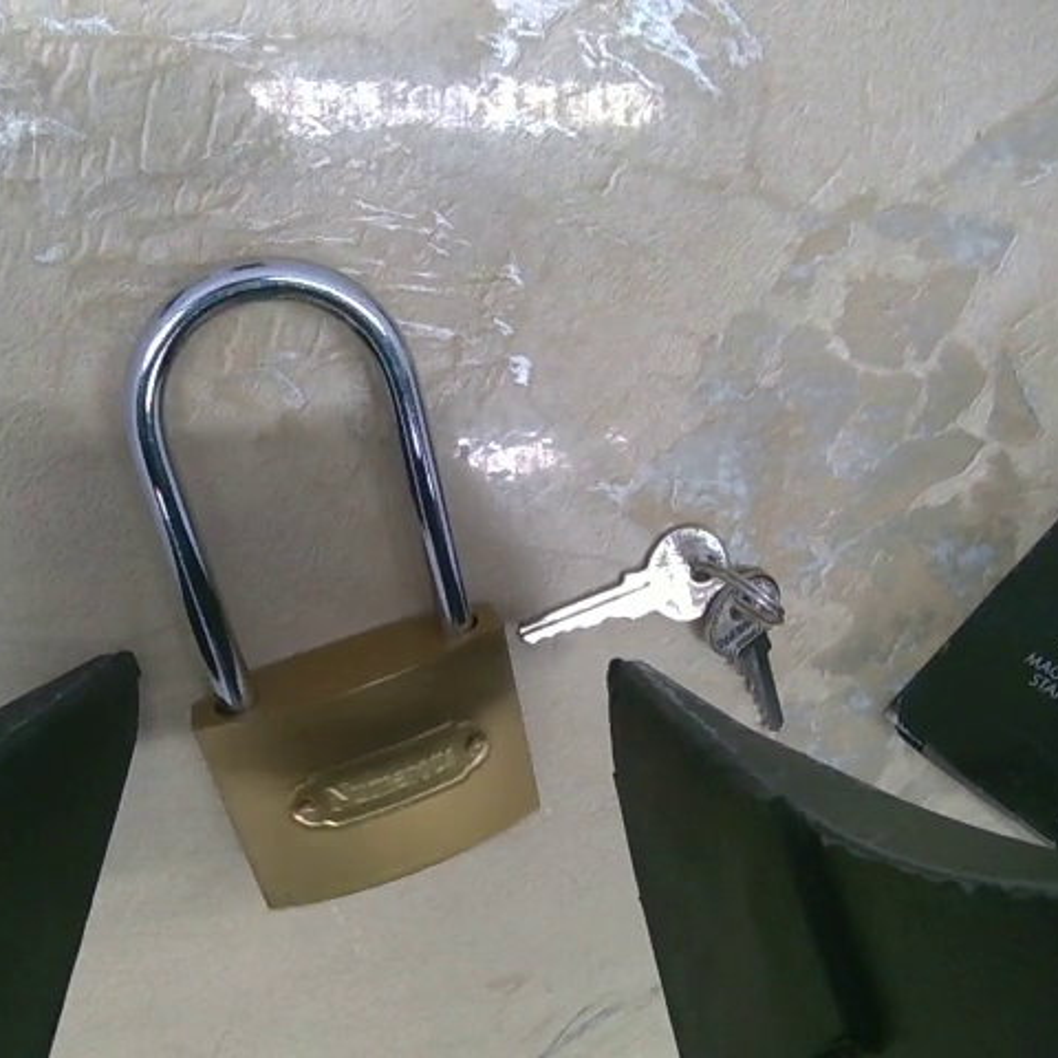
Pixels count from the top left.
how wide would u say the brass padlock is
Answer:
47 mm
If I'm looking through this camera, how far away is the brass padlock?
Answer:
152 mm
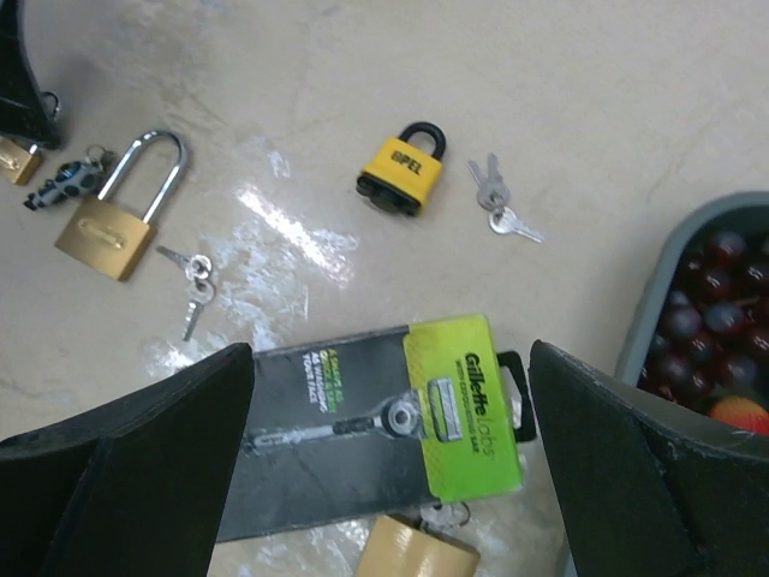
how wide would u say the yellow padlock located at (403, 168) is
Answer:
44 mm
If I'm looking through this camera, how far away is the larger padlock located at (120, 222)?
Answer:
329 mm
